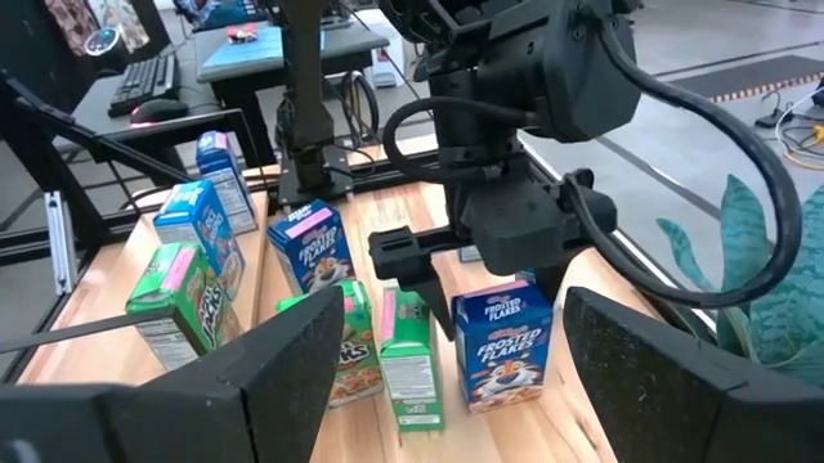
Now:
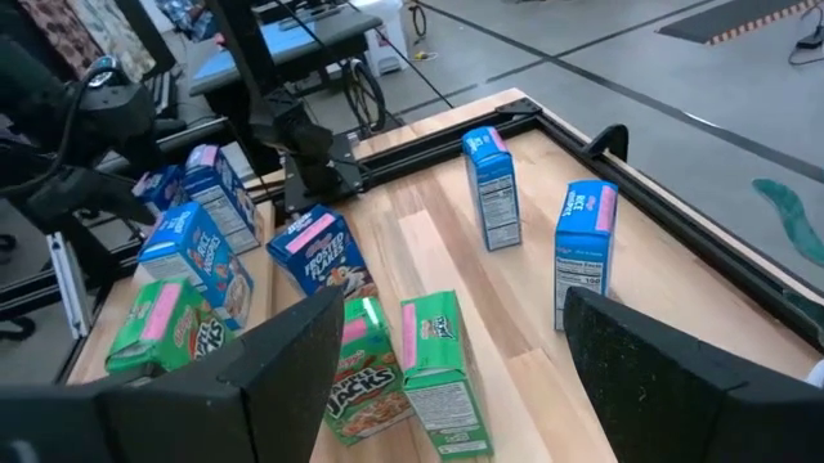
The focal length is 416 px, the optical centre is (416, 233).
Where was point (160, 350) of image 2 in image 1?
[176, 300]
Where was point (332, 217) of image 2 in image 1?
[330, 212]
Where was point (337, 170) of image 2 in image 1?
[331, 172]
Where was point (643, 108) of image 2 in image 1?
[615, 158]
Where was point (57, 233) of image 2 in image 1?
[56, 192]
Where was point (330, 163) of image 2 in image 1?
[326, 165]
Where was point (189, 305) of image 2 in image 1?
[199, 268]
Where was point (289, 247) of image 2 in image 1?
[288, 232]
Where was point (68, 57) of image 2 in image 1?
[61, 19]
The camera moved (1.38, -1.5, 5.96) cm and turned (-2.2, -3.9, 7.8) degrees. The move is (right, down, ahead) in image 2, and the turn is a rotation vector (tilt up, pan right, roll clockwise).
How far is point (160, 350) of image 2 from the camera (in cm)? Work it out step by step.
In image 1: (176, 300)
Lens distortion: small
With the camera's turn undone = (176, 300) rotated by (2.2, 3.9, -7.8) degrees = (223, 310)
Disparity in x = 223 - 160 = 63 px
Pixels from centre = 223 - 416 = -193 px
Depth = (focal length * move right - pixels from centre * move ahead) / disparity = (416 * 1.38 - (-193) * 5.96) / 63 = (574.08 - (-1150.28)) / 63 = 1724.36 / 63 = 27.4 cm
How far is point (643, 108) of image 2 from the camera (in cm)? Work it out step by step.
In image 1: (615, 158)
Lens distortion: small
With the camera's turn undone = (615, 158) rotated by (2.2, 3.9, -7.8) degrees = (639, 109)
Disparity in x = 639 - 643 = -4 px, too small to triangulate
Estimated depth: about 232.7 cm
